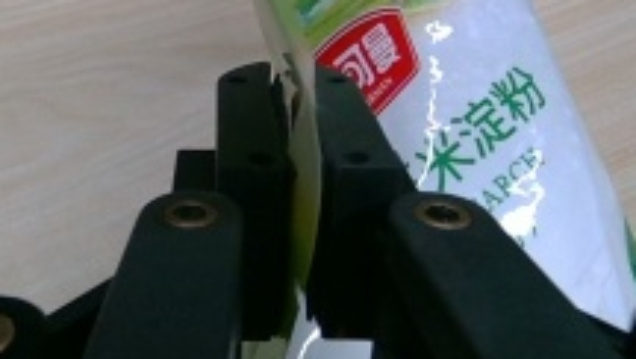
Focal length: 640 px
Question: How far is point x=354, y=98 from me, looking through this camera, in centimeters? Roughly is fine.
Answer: around 10 centimeters

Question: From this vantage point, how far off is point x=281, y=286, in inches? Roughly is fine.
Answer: around 4 inches

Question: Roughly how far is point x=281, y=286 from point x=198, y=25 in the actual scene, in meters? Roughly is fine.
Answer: around 0.19 meters

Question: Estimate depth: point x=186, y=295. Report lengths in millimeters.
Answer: around 63 millimeters

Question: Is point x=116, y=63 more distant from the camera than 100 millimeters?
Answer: yes

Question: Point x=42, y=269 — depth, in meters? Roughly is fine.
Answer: around 0.19 meters

